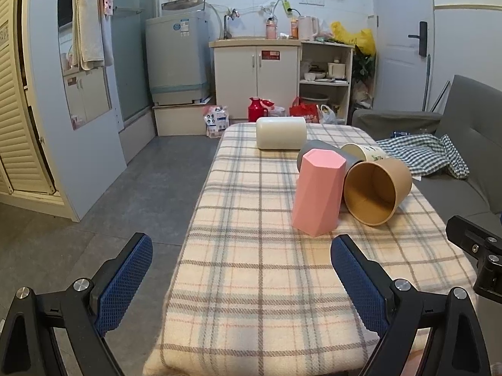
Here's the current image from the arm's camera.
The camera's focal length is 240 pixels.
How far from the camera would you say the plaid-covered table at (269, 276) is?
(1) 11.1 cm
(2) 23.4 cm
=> (2)
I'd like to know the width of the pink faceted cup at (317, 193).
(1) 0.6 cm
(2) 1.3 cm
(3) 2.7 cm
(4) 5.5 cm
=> (4)
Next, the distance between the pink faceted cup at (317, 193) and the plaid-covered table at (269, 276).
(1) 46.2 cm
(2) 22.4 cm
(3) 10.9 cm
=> (3)
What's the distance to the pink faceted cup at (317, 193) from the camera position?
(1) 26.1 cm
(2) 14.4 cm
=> (1)
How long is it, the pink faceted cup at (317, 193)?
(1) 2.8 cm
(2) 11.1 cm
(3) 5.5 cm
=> (2)
